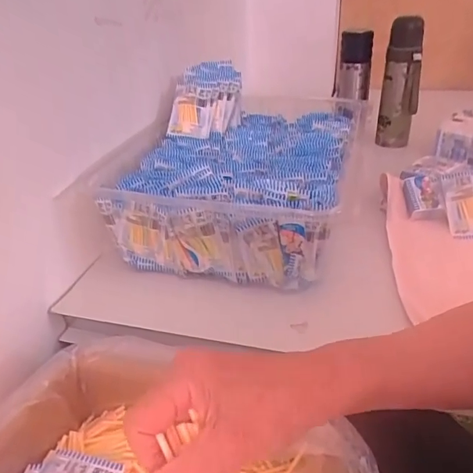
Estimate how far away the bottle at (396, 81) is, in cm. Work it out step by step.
Edges: (410, 15), (393, 147)
Real span ≈ 27.0 cm
Span in pixels = √((410 − 393)² + (147 − 15)²) = 133 px
Focal length ≈ 440 px
Depth = focal length × real span ÷ span in pixels = 440 × 27.0 ÷ 133 = 89.3 cm
